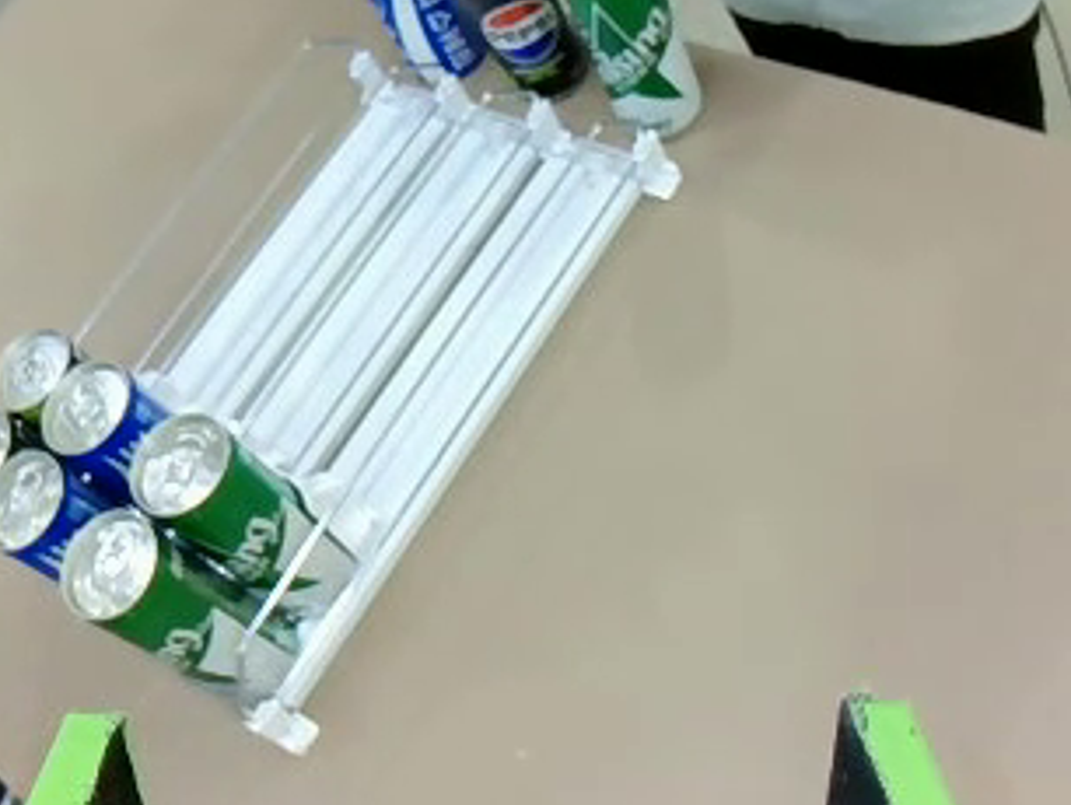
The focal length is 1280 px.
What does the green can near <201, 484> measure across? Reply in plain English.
Close to 4.8 cm.
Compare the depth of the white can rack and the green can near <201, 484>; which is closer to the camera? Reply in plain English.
The green can is closer to the camera.
